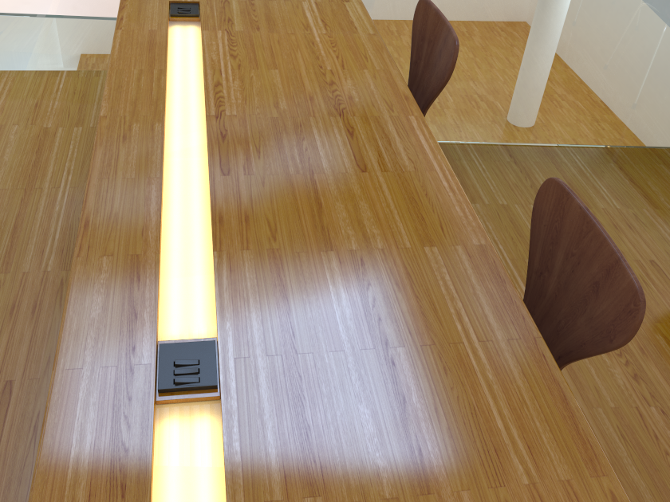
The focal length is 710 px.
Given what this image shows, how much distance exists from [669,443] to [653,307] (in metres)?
0.51

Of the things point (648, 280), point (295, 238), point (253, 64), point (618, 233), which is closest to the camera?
point (295, 238)

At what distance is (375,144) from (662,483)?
3.40 ft

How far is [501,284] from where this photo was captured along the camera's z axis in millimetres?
1249

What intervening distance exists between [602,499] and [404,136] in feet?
3.03

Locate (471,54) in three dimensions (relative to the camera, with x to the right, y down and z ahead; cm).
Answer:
(50, -72, 258)

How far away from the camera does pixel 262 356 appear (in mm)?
1073

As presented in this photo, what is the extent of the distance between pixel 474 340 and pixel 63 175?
130cm

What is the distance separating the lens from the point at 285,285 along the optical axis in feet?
3.93

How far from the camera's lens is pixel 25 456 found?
1257mm

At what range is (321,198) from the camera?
1.41m

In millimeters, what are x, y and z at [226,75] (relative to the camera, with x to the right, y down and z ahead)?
(-278, -448, 1791)

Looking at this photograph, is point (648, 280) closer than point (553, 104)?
Yes

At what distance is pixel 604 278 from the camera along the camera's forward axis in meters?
1.22

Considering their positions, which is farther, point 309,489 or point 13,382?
point 13,382

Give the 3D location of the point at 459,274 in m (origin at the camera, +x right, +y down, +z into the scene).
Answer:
(0.22, 0.04, 1.26)

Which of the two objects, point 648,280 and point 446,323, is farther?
point 648,280

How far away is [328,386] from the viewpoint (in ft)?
3.41

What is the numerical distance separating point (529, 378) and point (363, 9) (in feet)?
4.92

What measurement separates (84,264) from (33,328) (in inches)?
15.3

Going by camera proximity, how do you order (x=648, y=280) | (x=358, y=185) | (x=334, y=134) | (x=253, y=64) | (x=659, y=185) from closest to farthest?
(x=358, y=185) < (x=334, y=134) < (x=253, y=64) < (x=648, y=280) < (x=659, y=185)

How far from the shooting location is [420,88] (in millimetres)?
2098

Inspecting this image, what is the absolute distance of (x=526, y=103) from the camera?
8.96ft
